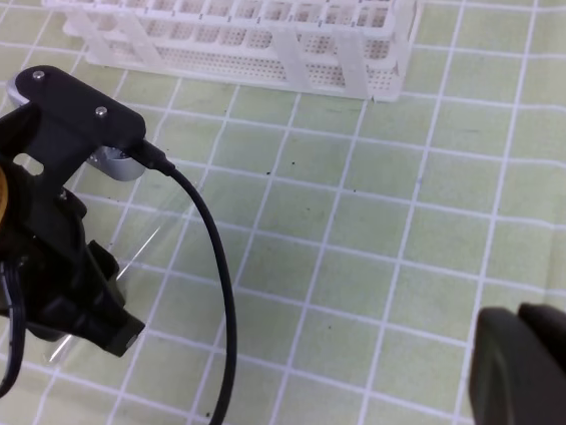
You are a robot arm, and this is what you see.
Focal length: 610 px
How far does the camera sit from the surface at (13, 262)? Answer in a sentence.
The camera is separated from the surface at (13, 262) by 269 millimetres.
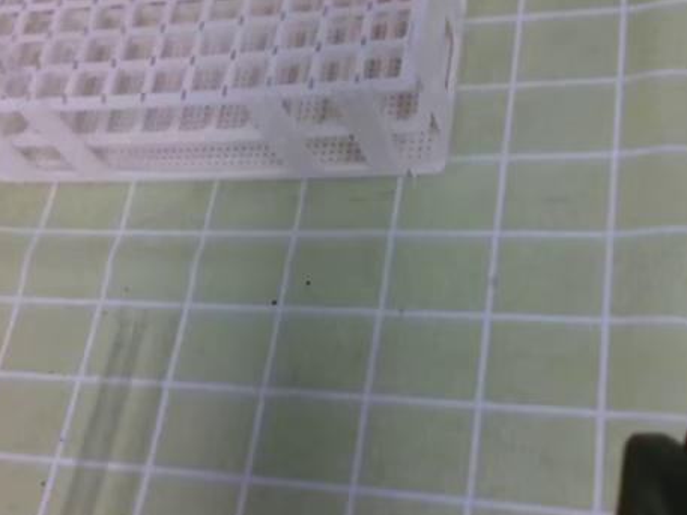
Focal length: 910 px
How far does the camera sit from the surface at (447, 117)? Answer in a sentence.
The camera is separated from the surface at (447, 117) by 423 millimetres.
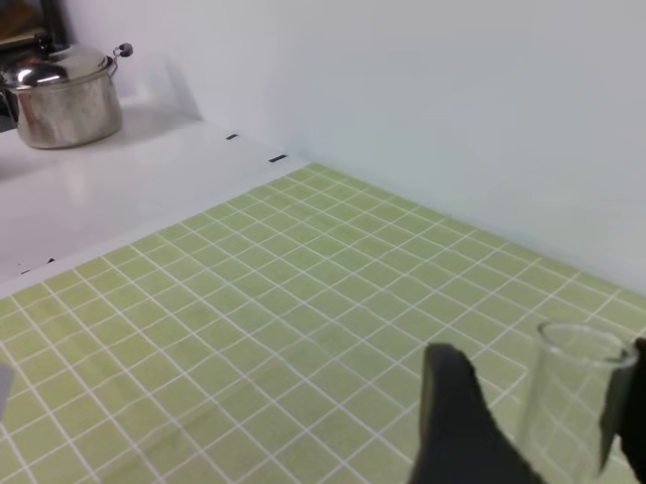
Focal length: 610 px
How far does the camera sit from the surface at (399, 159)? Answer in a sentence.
The camera is separated from the surface at (399, 159) by 861 millimetres.
